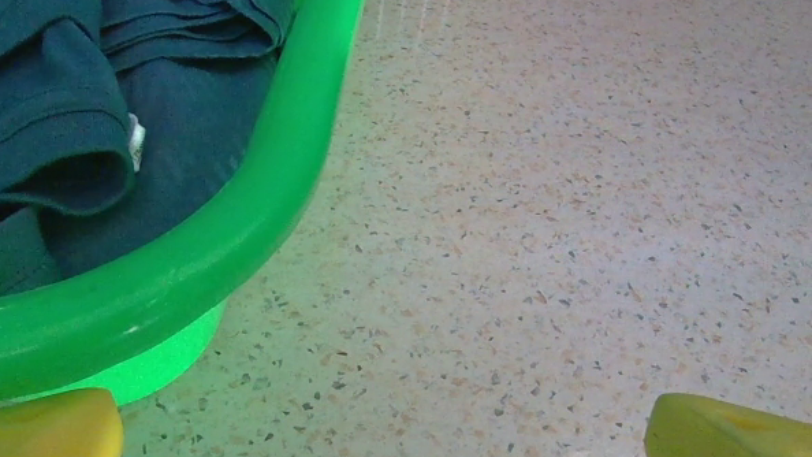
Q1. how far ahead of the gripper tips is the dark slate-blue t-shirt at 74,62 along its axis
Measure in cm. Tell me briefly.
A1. About 11.5 cm.

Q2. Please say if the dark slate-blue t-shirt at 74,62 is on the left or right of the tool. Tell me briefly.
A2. That's left.

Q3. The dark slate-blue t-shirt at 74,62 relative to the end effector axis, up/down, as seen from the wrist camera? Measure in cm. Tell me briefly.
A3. Moving 4.1 cm up aligns it.

